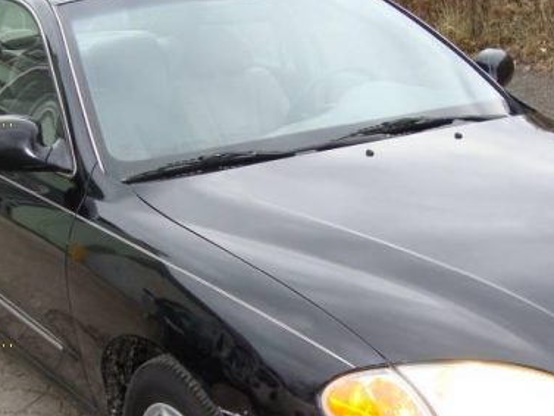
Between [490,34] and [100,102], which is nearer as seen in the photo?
[100,102]

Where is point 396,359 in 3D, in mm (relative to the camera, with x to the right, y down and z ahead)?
(261, 332, 2089)

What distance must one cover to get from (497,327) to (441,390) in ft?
0.70

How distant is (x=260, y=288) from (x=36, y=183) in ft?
3.74

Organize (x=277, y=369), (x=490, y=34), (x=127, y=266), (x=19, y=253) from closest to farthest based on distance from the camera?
(x=277, y=369), (x=127, y=266), (x=19, y=253), (x=490, y=34)

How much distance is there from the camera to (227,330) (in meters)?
2.31

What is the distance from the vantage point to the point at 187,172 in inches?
116

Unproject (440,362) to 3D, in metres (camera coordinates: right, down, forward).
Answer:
(0.36, 0.34, 2.08)

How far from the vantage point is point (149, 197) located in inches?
111

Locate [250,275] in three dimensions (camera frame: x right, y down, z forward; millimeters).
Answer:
(-66, 169, 2384)

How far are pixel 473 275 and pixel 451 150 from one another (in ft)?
2.92

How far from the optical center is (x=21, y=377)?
413 cm

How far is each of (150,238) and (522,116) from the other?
1.59 metres

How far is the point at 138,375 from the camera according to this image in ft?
8.56

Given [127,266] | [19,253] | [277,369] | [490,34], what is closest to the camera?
[277,369]

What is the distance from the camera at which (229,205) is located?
2717 millimetres

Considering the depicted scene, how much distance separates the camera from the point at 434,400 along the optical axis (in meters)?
2.04

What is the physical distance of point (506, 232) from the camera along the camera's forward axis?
8.26ft

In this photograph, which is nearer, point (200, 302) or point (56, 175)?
point (200, 302)

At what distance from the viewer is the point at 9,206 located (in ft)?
10.9

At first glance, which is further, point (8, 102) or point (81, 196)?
point (8, 102)

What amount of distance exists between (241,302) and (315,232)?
32 centimetres

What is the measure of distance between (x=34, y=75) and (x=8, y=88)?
24cm
